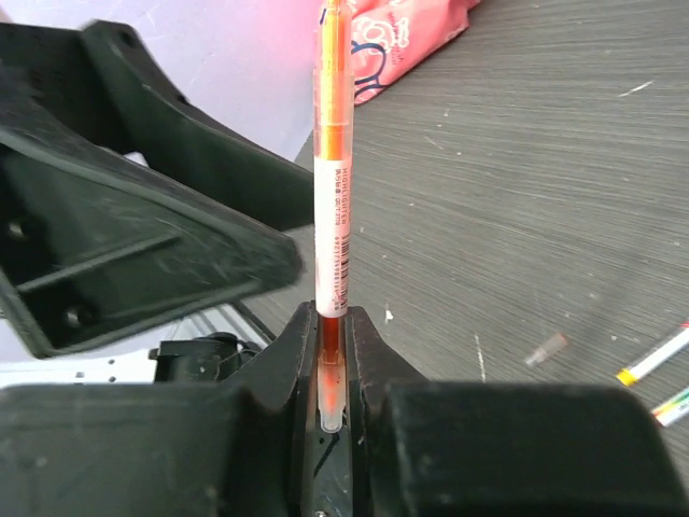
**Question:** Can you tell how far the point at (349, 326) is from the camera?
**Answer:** 11.7 cm, roughly.

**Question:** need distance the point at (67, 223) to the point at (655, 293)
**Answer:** 34.0 cm

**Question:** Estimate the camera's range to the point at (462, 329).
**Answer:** I'd estimate 37.1 cm.

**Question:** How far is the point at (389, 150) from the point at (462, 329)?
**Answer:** approx 25.7 cm

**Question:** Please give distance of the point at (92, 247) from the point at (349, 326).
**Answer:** I'd say 7.9 cm.

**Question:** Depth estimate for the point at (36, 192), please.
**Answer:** Looks like 11.8 cm.

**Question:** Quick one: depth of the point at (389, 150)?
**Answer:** That's 52.7 cm.

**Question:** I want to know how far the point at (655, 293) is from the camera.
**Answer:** That's 28.7 cm.

